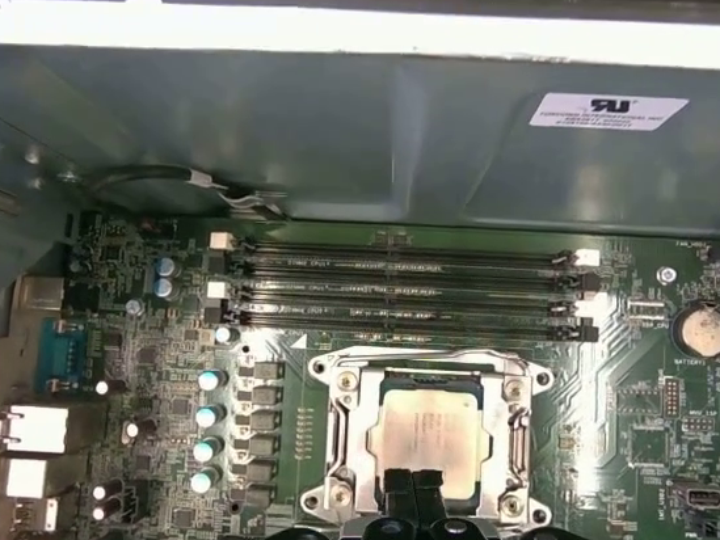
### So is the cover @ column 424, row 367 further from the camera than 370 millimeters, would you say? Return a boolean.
false

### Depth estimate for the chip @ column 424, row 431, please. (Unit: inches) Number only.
8.1

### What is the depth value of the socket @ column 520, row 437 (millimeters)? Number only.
206

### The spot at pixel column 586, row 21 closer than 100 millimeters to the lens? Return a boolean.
true

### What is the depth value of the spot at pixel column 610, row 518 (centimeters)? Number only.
20.5

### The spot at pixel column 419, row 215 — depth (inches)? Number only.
8.4

